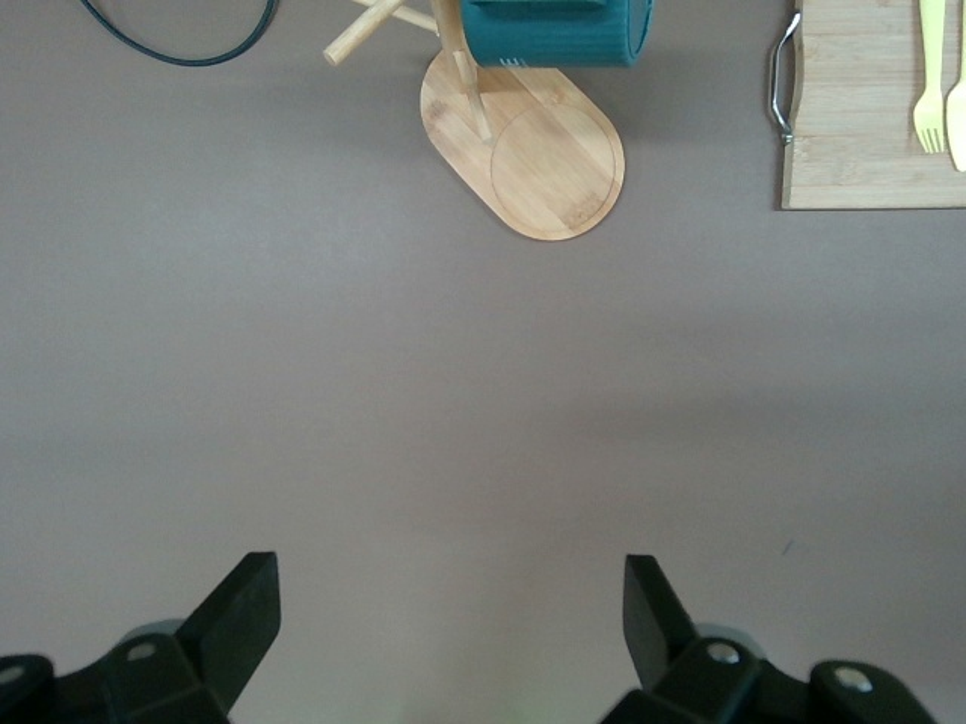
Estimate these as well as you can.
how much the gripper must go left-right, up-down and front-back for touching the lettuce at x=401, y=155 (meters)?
no lettuce in this image
Give the pixel coordinates of the cup.
x=556, y=32
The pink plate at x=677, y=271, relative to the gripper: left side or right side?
pink plate not found
